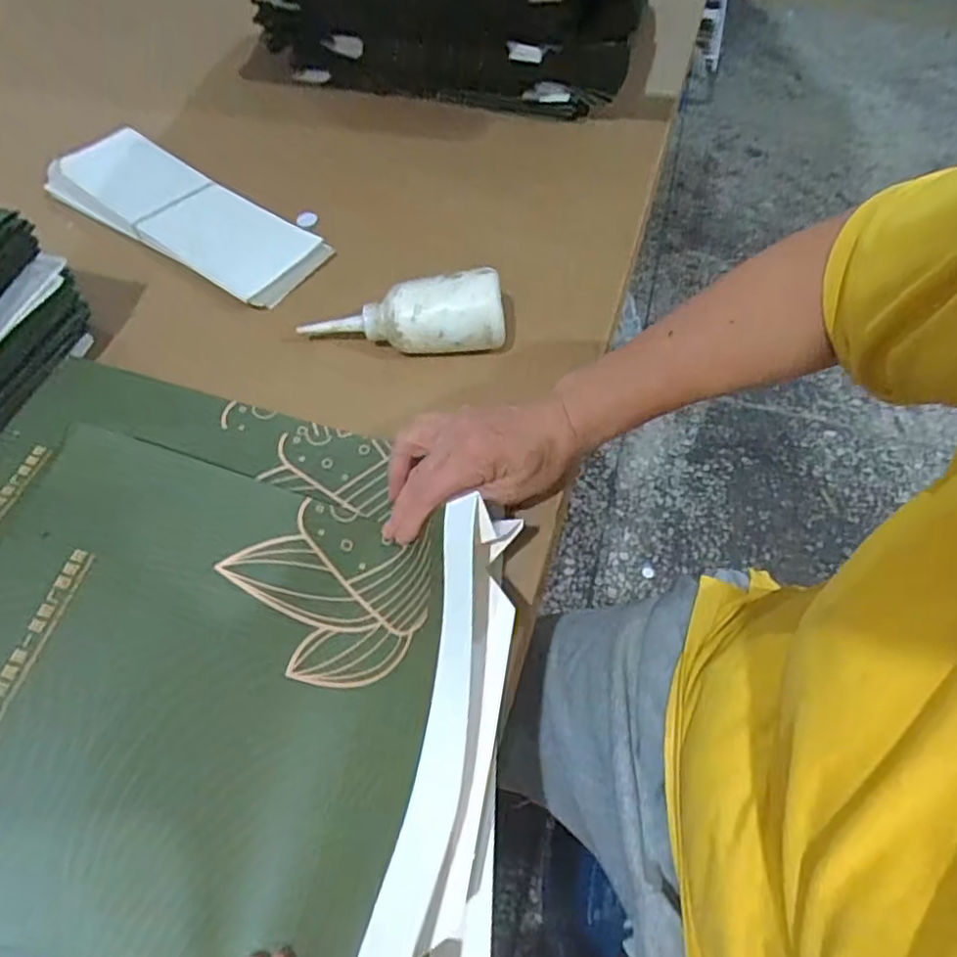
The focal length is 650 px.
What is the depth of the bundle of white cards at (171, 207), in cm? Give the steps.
Opposite edges: (72, 152), (303, 281)
Actual span ≈ 24.7 cm
Span in pixels = √((303 − 72)² + (281 − 152)²) = 265 px
Depth = focal length × actual span ÷ span in pixels = 650 × 24.7 ÷ 265 = 60.6 cm
